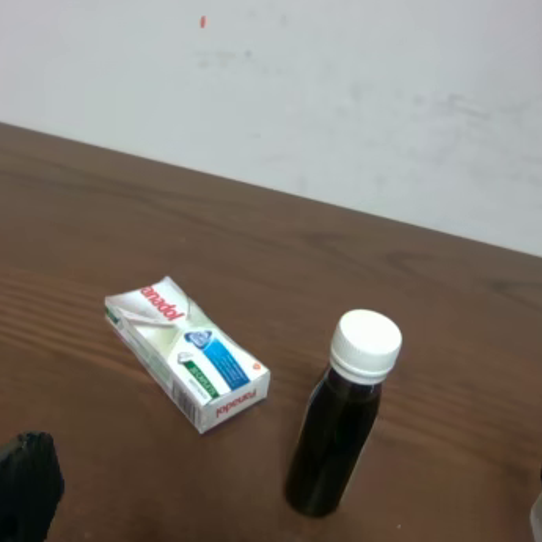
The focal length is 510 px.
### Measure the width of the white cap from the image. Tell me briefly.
Maybe 2.8cm.

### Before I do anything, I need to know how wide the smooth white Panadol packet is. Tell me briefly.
I'd say 4.8cm.

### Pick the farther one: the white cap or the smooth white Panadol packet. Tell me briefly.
The smooth white Panadol packet is farther.

